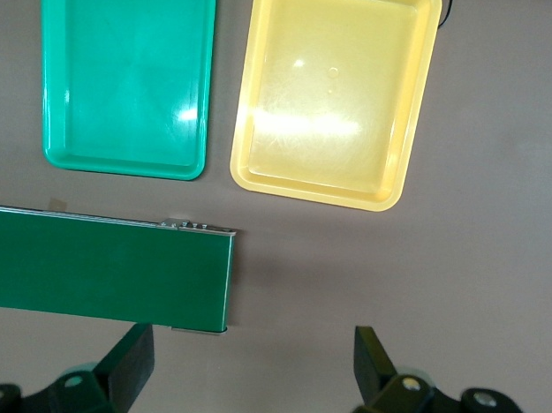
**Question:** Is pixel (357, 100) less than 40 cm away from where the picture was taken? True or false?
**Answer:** false

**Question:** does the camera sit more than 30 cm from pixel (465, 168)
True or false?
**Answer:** true

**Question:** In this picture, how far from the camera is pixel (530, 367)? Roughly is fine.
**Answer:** 58 cm

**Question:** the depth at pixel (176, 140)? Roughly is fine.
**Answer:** 54 cm

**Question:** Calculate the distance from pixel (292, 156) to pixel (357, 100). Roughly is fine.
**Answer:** 13 cm

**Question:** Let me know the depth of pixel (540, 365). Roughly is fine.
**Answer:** 58 cm

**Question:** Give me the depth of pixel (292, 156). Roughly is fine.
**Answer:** 54 cm

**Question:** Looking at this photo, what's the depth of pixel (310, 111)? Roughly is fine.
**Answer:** 53 cm

